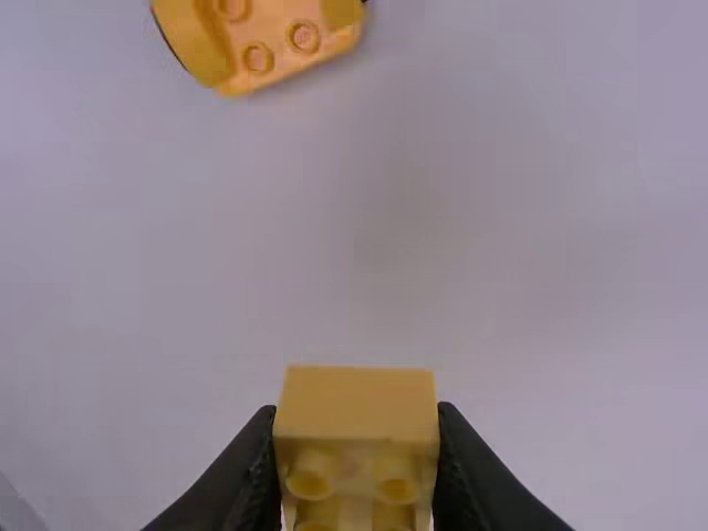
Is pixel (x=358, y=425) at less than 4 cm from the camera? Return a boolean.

False

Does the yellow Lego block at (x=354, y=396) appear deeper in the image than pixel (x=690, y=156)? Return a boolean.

False

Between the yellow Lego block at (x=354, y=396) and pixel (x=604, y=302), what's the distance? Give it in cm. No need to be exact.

Close to 14 cm.

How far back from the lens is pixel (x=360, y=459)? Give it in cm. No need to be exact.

Looks like 8 cm.

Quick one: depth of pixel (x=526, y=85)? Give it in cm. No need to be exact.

I'd say 15 cm.

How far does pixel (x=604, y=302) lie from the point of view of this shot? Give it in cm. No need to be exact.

Approximately 18 cm.

